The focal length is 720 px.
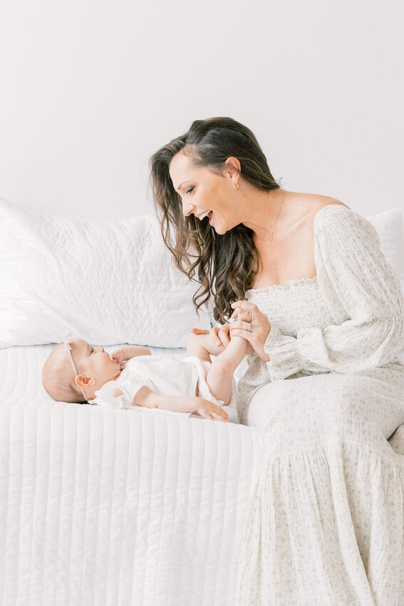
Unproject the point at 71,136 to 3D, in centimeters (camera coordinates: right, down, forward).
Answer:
(-43, -55, 243)

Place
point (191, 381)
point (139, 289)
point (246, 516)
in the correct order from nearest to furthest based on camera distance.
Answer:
point (246, 516), point (191, 381), point (139, 289)

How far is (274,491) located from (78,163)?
1.44m

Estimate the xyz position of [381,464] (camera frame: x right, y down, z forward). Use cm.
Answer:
(36, 32, 142)

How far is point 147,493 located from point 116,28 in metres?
1.58

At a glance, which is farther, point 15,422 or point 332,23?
point 332,23

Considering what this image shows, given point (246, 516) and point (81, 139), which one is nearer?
point (246, 516)

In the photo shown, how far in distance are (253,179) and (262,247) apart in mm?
187

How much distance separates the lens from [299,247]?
1.83 meters

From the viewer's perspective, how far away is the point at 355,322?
1681mm

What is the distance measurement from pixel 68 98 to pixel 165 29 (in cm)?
39

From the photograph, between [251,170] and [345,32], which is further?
[345,32]

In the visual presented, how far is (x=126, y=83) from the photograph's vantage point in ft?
7.96

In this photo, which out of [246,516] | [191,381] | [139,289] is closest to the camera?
[246,516]

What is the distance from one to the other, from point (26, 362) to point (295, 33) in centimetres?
143

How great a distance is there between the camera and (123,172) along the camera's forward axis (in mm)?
2484

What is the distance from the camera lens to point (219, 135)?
5.95 feet

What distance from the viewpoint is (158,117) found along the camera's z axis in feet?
8.10

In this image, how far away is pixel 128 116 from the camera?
2.45m

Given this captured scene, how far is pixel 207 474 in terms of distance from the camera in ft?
4.85

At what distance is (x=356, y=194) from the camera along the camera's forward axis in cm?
263

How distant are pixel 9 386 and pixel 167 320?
24.4 inches

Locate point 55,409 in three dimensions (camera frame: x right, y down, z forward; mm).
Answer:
(-310, 225, 1514)
